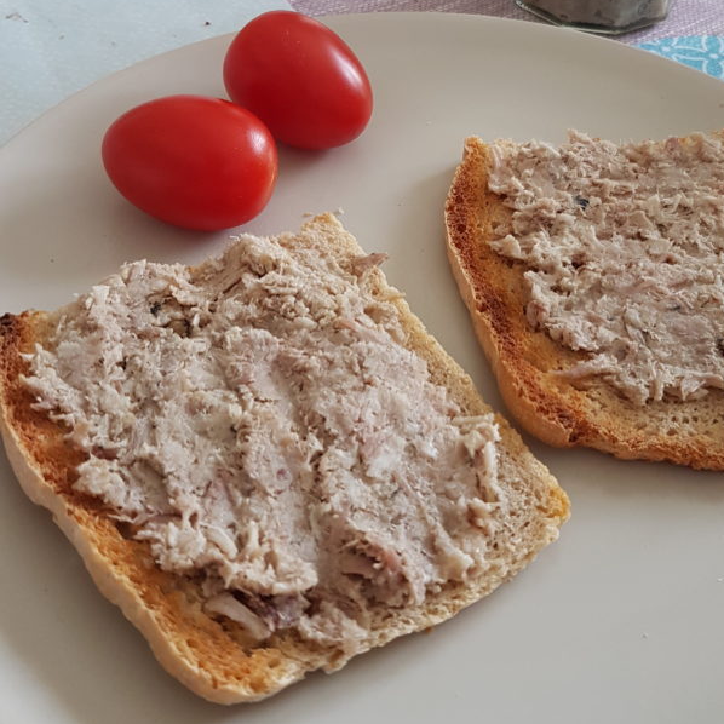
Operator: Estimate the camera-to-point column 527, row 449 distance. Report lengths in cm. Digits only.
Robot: 27.1
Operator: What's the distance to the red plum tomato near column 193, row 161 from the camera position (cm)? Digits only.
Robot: 29.7
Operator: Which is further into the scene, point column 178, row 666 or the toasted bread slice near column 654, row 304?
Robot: toasted bread slice near column 654, row 304
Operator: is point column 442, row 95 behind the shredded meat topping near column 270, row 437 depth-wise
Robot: yes
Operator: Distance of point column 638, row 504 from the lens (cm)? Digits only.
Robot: 26.5
